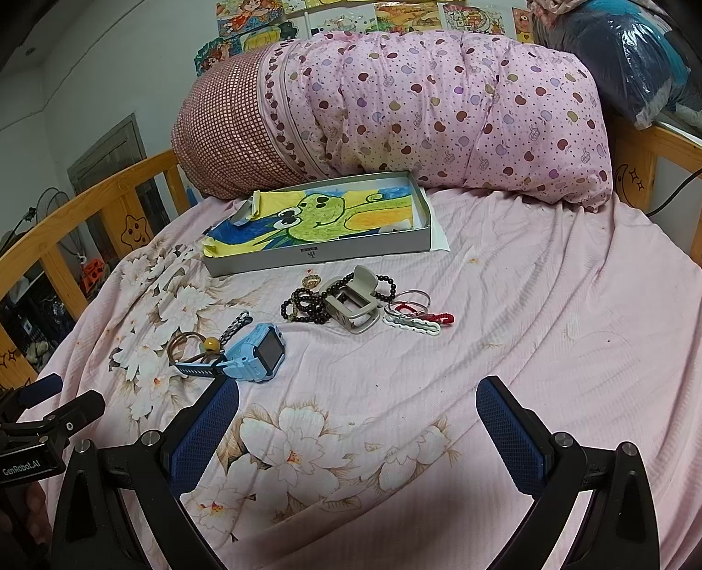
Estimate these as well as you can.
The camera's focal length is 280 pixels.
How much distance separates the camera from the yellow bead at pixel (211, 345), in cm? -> Estimated at 26.6 centimeters.
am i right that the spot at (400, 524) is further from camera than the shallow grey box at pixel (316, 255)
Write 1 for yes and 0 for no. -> 0
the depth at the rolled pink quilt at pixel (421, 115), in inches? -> Somewhere near 16.3 inches.
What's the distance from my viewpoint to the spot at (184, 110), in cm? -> Around 53.1 centimeters.
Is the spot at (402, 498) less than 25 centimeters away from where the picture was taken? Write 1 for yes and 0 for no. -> 1
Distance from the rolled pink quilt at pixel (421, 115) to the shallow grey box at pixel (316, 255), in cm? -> Best guess: 30.6 centimeters.
